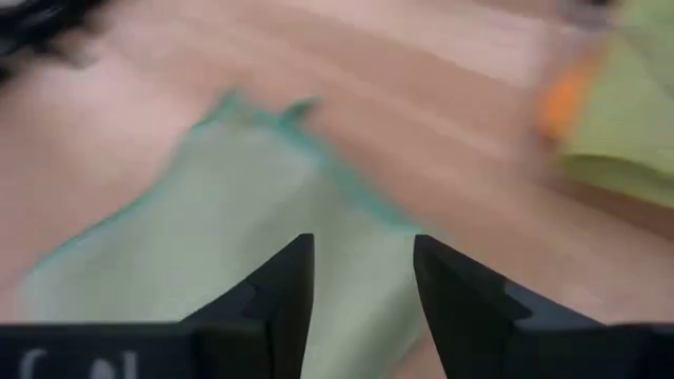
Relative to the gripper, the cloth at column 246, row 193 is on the left.
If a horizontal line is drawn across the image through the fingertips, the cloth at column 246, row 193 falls above it.
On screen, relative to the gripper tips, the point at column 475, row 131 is higher.
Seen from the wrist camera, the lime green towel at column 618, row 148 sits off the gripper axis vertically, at 1.8 cm up.
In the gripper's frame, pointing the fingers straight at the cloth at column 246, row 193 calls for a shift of 7.0 cm left and 2.6 cm down.
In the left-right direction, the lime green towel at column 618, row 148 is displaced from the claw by 11.7 cm right.
